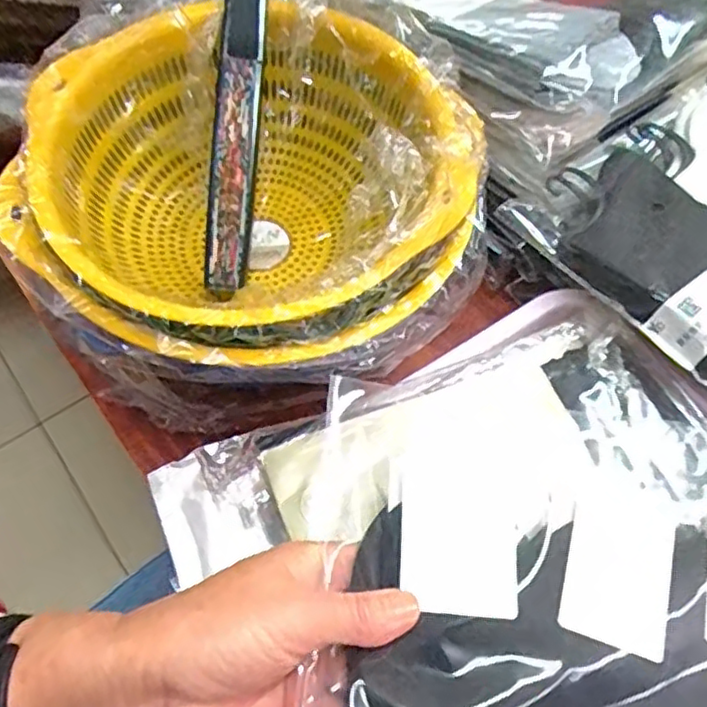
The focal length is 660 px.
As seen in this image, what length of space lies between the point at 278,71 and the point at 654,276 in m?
0.288

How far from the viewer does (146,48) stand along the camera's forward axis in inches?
17.36

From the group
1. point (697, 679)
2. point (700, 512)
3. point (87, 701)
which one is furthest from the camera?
point (700, 512)

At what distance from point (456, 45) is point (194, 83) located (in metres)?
0.184

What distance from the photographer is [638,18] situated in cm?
45.6

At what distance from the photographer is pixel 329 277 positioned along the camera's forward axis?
1.169 feet

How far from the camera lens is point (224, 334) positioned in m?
0.338

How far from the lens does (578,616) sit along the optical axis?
292 mm

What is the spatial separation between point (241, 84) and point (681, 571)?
38.4 centimetres

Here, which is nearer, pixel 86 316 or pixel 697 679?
pixel 697 679

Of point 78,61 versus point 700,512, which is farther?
point 78,61

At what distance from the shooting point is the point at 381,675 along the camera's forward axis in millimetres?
277

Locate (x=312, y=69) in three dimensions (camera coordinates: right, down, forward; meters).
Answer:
(-0.030, -0.203, 0.471)

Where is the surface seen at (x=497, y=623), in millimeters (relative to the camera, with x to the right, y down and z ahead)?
(60, 114, 285)

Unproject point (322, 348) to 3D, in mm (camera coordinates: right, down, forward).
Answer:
(-17, -3, 355)

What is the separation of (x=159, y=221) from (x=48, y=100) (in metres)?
0.110

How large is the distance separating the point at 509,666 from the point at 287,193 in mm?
354

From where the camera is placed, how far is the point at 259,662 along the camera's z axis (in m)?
0.250

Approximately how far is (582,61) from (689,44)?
0.308 feet

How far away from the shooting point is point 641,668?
11.30 inches

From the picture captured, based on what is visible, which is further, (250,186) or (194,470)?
(250,186)

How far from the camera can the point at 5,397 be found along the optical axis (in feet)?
3.174

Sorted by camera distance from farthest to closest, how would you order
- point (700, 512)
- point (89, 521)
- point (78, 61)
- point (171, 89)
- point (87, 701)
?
point (89, 521) → point (171, 89) → point (78, 61) → point (700, 512) → point (87, 701)
